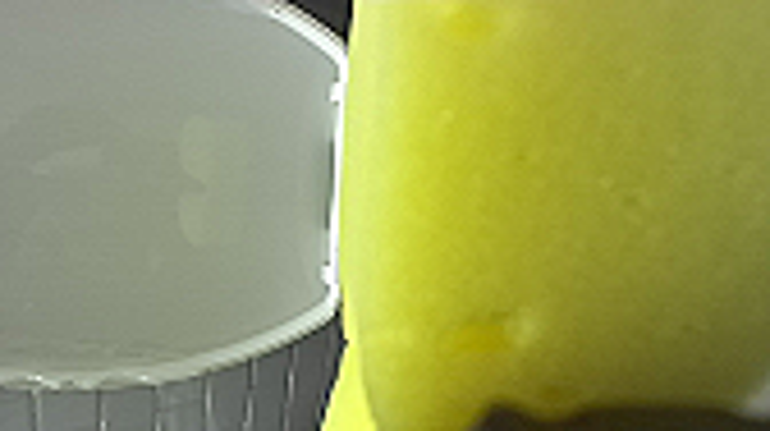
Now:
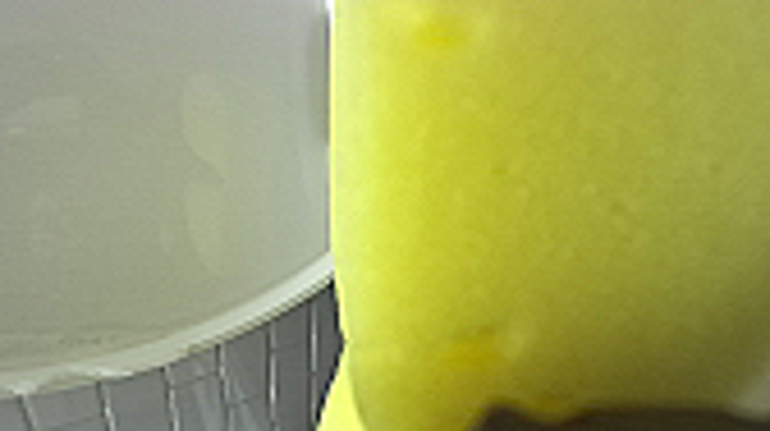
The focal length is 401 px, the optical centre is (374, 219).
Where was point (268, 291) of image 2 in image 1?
[266, 331]
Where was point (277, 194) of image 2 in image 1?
[283, 259]
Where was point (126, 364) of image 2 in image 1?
[157, 375]
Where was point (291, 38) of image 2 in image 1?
[307, 153]
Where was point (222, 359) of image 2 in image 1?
[206, 390]
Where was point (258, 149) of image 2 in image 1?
[274, 226]
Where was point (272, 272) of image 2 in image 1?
[272, 317]
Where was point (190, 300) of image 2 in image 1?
[209, 332]
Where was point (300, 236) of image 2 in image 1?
[295, 291]
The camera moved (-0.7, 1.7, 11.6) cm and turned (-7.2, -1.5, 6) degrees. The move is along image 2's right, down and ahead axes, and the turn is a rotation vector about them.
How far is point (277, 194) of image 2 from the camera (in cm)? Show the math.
Match in image 1: (283, 259)
Lens distortion: small
Without the rotation = (283, 259) rotated by (7.2, 1.5, -6) degrees = (296, 217)
Shift in y = 217 - 194 = 23 px
Pixels from centre = 217 - 219 = -2 px
Depth = (focal length * move down - pixels from centre * move ahead) / shift = (401 * 1.7 - (-2) * 11.6) / 23 = (681.7 - (-23.2)) / 23 = 704.9 / 23 = 30.6 cm
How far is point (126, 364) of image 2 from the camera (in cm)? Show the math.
Match in image 1: (157, 375)
Lens distortion: small
Without the rotation = (157, 375) rotated by (7.2, 1.5, -6) degrees = (193, 338)
Shift in x = 193 - 126 = 67 px
Pixels from centre = 193 - 374 = -181 px
Depth = (focal length * move right - pixels from centre * move ahead) / shift = (401 * (-0.7) - (-181) * 11.6) / 67 = (-280.7 - (-2099.6)) / 67 = 1818.9 / 67 = 27.1 cm
